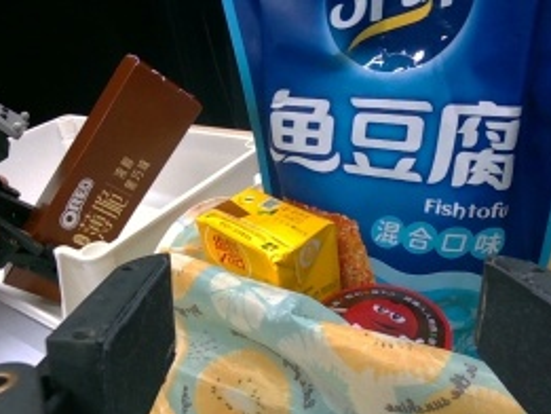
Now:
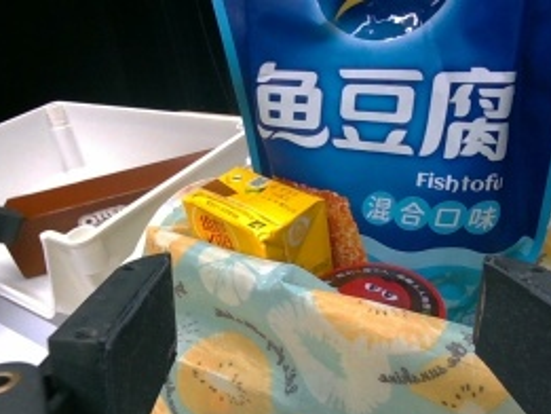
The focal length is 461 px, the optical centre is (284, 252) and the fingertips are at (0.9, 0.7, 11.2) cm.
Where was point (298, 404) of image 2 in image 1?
out of view
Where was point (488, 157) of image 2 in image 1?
[494, 186]
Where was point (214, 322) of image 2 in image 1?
[231, 339]
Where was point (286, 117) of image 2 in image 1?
[298, 142]
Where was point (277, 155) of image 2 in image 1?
[288, 177]
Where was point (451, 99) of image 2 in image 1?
[459, 130]
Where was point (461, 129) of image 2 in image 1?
[468, 159]
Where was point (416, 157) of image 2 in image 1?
[425, 184]
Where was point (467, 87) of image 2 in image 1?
[475, 119]
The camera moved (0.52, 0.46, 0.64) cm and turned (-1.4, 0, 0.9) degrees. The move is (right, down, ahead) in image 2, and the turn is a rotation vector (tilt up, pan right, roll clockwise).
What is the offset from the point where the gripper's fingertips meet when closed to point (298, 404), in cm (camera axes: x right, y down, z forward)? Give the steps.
Match in image 1: out of view, so can't triangulate
Depth: about 16.7 cm
Right of the camera = (x - centre x) * depth / focal length = (298 - 284) * 16.7 / 461 = 0.5 cm
Down from the camera = (y - centre y) * depth / focal length = (404 - 252) * 16.7 / 461 = 5.5 cm
Offset = (right, down, depth) - fingertips = (0.5, 5.5, 16.7) - (0.9, 0.7, 11.2) = (-0.4, 4.8, 5.5) cm
Between the fingers? no
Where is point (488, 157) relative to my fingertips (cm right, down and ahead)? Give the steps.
Match in image 1: (494, 186)
Lens distortion: small
With the camera's turn undone = (494, 186) rotated by (1.4, 0, -0.9) degrees = (494, 171)
Parallax in y = 171 - 157 = 14 px
Pixels from centre = 171 - 252 = -81 px
Depth = (focal length * move down - pixels from centre * move ahead) / parallax = (461 * 0.46 - (-81) * 0.64) / 14 = (212.06 - (-51.84)) / 14 = 263.9 / 14 = 18.8 cm
Right of the camera = (x - centre x) * depth / focal length = (488 - 284) * 18.8 / 461 = 8.3 cm
Down from the camera = (y - centre y) * depth / focal length = (157 - 252) * 18.8 / 461 = -3.9 cm
Offset = (right, down, depth) - fingertips = (8.3, -3.9, 18.8) - (0.9, 0.7, 11.2) = (7.4, -4.6, 7.6) cm
Between the fingers? no
